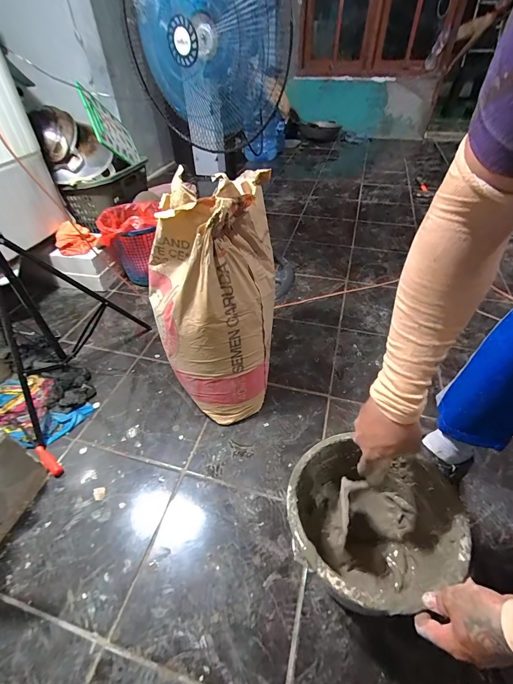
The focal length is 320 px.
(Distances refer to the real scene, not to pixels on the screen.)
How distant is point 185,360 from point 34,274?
0.835 meters

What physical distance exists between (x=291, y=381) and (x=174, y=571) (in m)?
0.527

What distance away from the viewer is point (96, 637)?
0.539 metres

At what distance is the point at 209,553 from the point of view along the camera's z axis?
2.047ft

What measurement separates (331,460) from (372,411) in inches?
8.02

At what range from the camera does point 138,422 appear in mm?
841

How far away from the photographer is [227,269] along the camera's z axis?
63.5 centimetres

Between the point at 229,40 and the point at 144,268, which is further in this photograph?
the point at 144,268

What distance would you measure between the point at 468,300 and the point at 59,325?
1231 millimetres

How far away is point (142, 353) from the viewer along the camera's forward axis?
1.024m

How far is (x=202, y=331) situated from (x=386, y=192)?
188.0 centimetres

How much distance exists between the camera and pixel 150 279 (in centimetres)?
71.9

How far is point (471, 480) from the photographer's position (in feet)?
2.346

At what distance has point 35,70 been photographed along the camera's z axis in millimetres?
1077

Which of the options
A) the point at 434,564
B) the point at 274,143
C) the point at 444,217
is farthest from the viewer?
the point at 274,143

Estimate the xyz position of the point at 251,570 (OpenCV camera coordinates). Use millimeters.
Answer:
(-10, 435, 602)

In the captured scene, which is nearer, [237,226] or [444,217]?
[444,217]

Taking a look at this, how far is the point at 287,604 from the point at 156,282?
0.688 m

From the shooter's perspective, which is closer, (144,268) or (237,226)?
(237,226)

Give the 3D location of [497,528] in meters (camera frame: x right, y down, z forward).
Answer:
(0.490, 0.378, 0.641)

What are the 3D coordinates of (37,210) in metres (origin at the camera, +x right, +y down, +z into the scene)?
(-0.803, -0.481, 1.155)

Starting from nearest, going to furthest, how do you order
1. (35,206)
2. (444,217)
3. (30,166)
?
1. (444,217)
2. (30,166)
3. (35,206)

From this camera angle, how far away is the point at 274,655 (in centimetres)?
51.7
